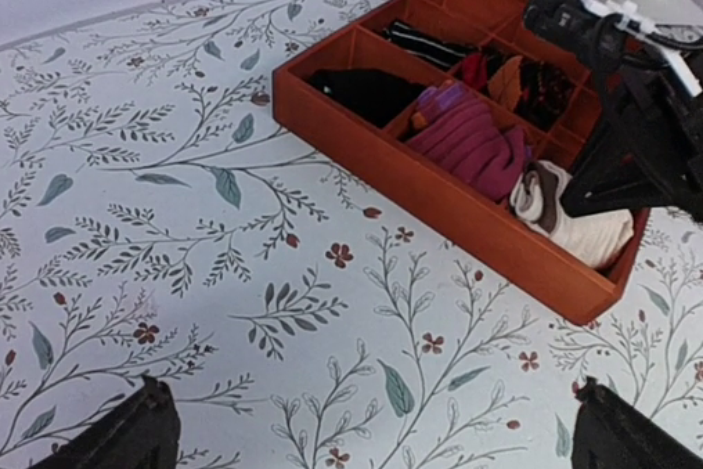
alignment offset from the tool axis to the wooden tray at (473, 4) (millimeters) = 104 right; 52 up
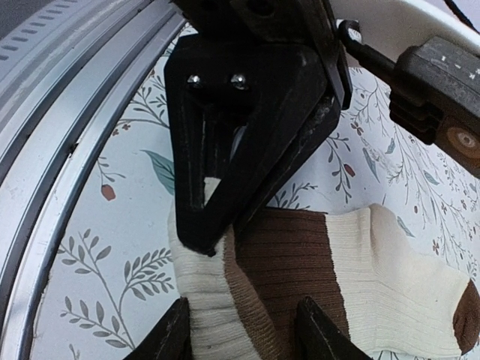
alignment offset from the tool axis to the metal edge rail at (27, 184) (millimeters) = 102 left; 46 up
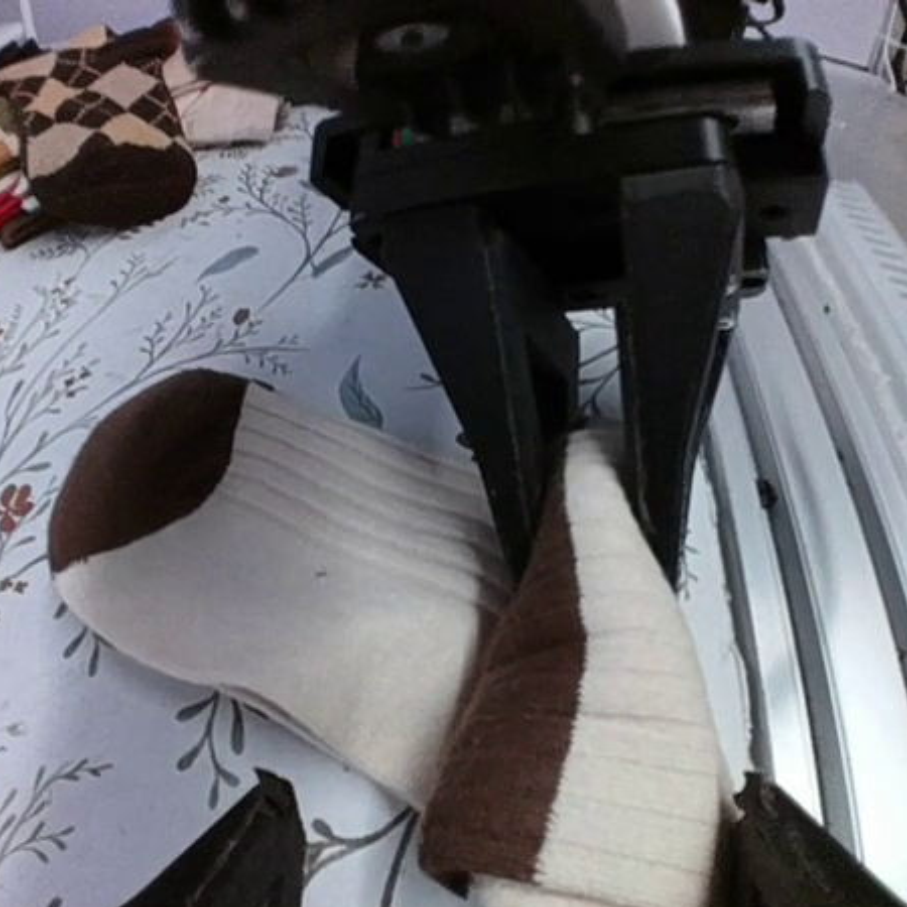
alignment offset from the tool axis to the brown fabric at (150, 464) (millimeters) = 85 left; 27 up
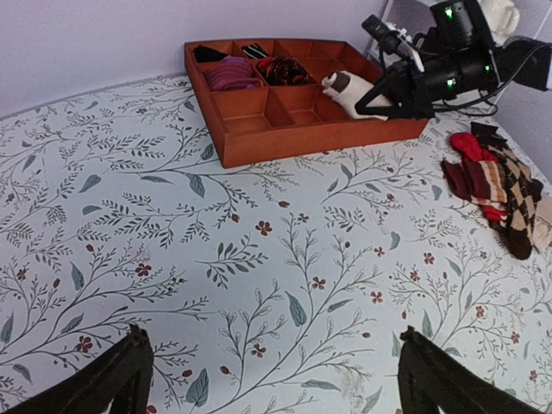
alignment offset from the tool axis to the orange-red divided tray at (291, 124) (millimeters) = 22 right; 20 up
